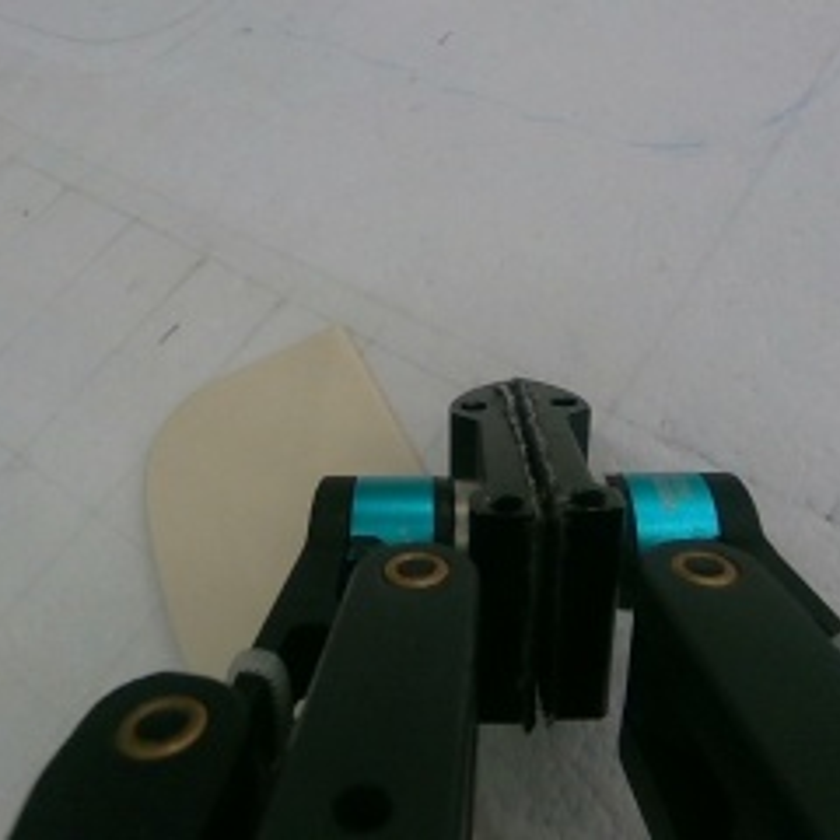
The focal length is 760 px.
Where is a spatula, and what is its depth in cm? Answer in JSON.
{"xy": [264, 481], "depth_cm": 11.3}
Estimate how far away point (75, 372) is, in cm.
12.8
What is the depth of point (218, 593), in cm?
10.6
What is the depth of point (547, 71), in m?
0.149
